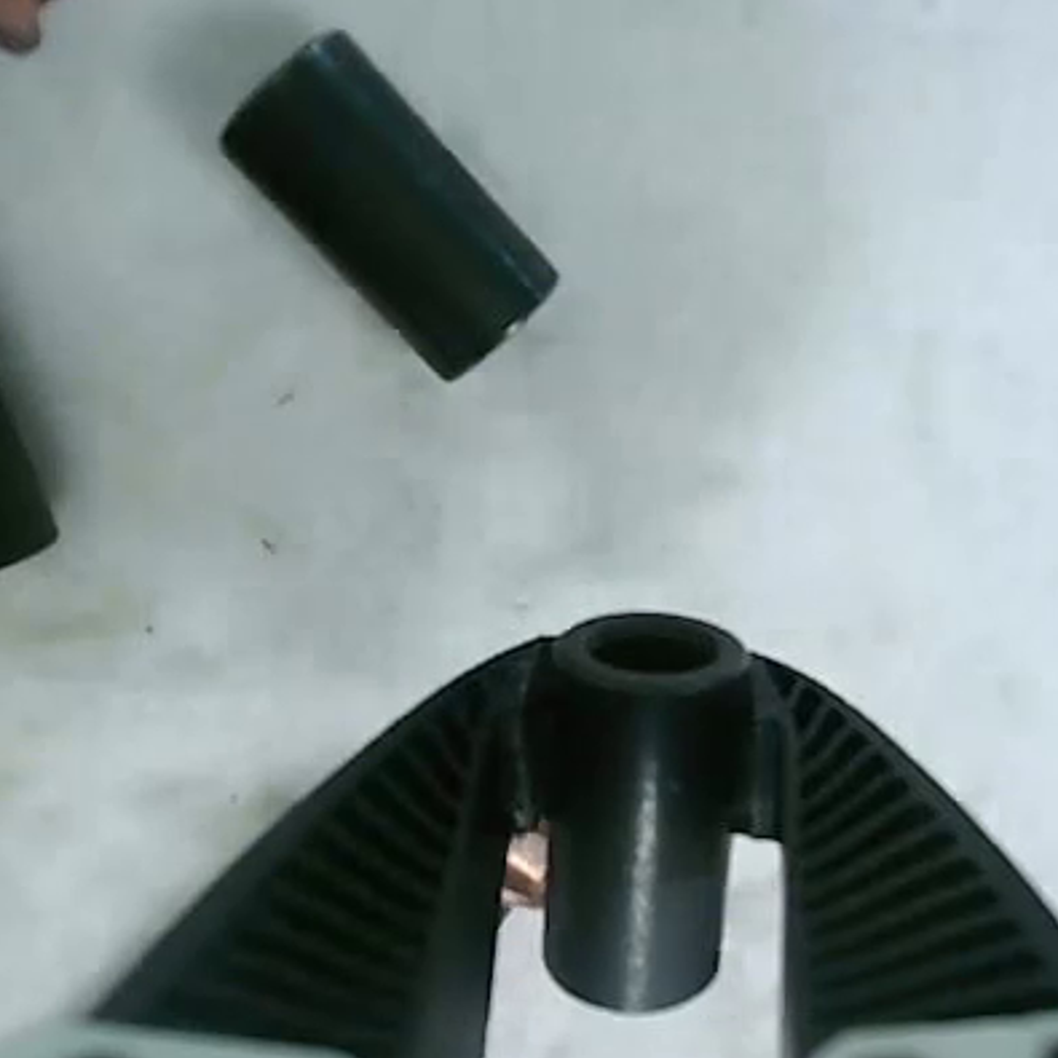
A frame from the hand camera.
I need the width of the loose sleeves at (x=389, y=202). In mm, please. Answer: 18 mm
how far is the loose sleeves at (x=389, y=202) from the black sleeve at (x=646, y=839) in real life
In mm, please. Answer: 74 mm
How far is the black sleeve at (x=646, y=839) from me, looking through this camera in mm? Answer: 119 mm
